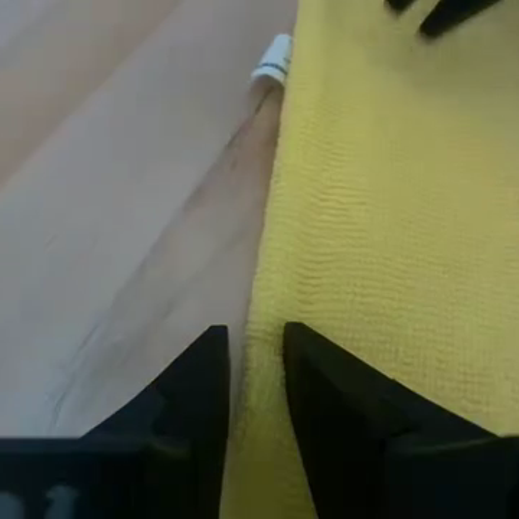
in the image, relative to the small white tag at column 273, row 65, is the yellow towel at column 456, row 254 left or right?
right
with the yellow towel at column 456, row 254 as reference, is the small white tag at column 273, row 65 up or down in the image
up
